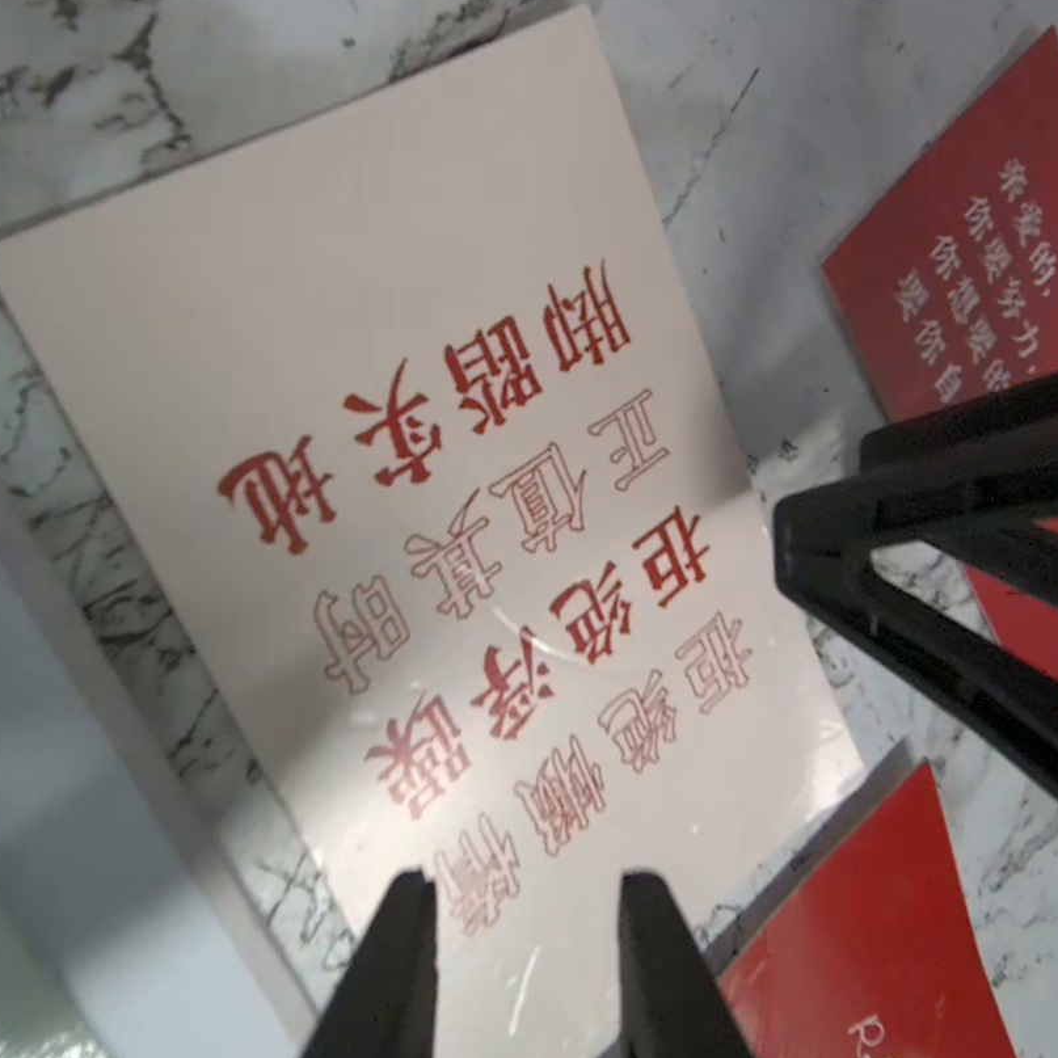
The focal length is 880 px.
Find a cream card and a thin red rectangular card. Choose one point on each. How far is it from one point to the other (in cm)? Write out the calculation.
Cream card: pixel (366, 340), depth ≈ 12.1 cm
Thin red rectangular card: pixel (986, 290), depth ≈ 18.8 cm
Difference across the image ≈ 12.2 cm
Depth difference = 18.8 − 12.1 = 6.7 cm
Straight-line distance = √(difference across the image² + depth difference²) = √(12.2² + 6.7²) = 13.9 cm
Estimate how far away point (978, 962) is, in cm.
19.3
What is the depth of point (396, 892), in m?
0.089
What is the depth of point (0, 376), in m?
0.101
